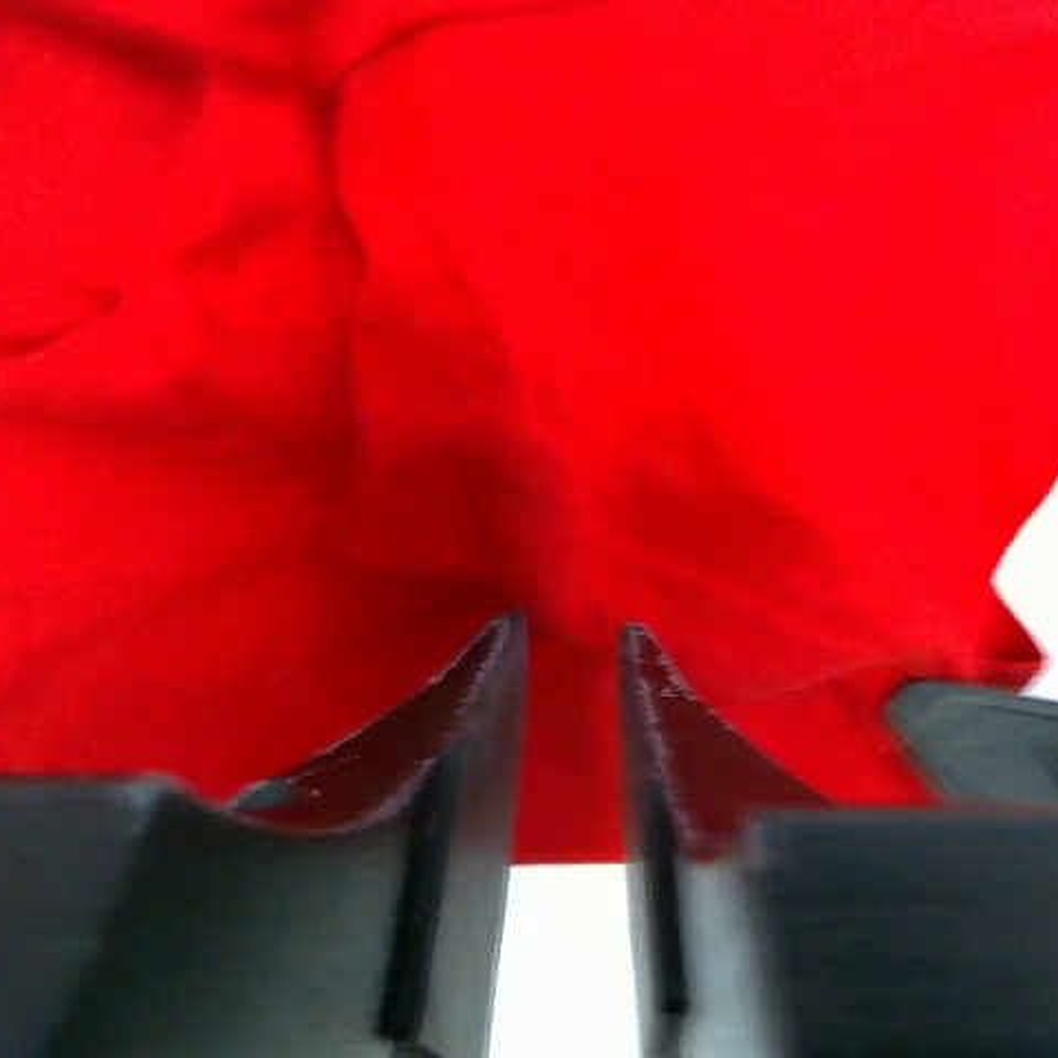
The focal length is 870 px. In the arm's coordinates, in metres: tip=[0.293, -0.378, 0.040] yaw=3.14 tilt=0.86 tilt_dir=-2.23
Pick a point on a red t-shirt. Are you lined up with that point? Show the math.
Red t-shirt: pixel (565, 331)
Going straight down, the gripper lands at: (515, 606)
Offset right in the image ≈ 0.009 m
Offset up in the image ≈ 0.051 m
Image right, in the arm's axes = (cos(yaw), sin(yaw)) = (cos(3.14), sin(3.14)) = (-1.000, 0.002)
Image up, in the arm's axes = (-sin(yaw), cos(yaw)) = (-0.002, -1.000)
Move = offset right * image right + offset up * image up = 0.009 * (-1.000, 0.002) + 0.051 * (-0.002, -1.000) = (-0.009, -0.051) m
New position = tip + move = (0.293, -0.378) + (-0.009, -0.051) = (0.284, -0.429) m
Length of the move = sqrt((-0.009)^2 + (-0.051)^2) = 0.052 m
Lined up (within 0.02 m)? 0.052 >= 0.02, so no
